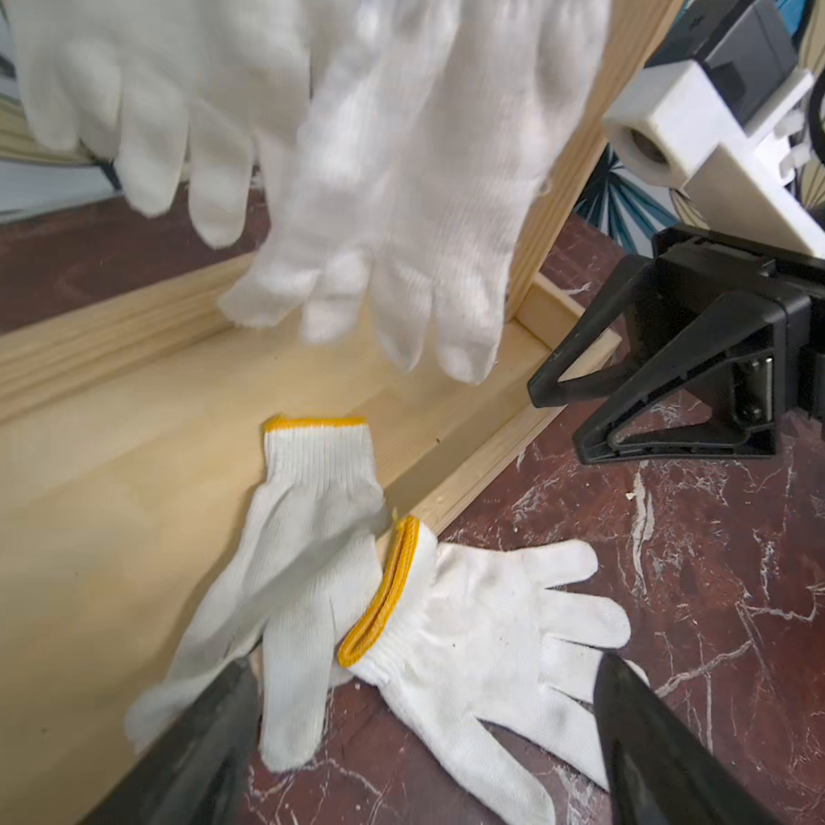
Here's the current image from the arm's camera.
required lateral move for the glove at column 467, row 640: right
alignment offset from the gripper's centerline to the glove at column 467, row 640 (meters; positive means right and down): 0.027, 0.153
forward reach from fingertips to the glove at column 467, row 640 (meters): 0.128
